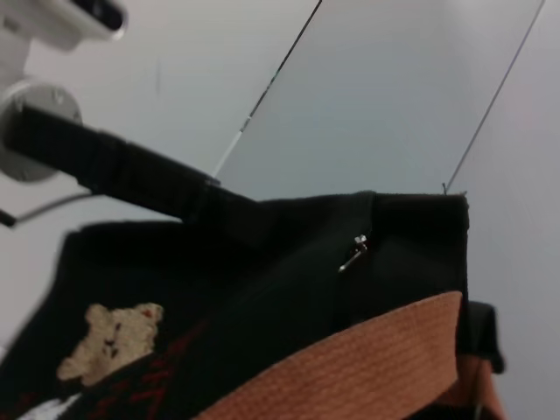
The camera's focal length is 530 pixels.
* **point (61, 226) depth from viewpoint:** 76.3 cm
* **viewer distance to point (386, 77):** 78.7 cm
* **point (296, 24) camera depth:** 92.9 cm
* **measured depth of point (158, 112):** 80.7 cm
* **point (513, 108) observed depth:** 65.1 cm
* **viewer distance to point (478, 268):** 57.3 cm
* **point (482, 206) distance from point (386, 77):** 27.4 cm
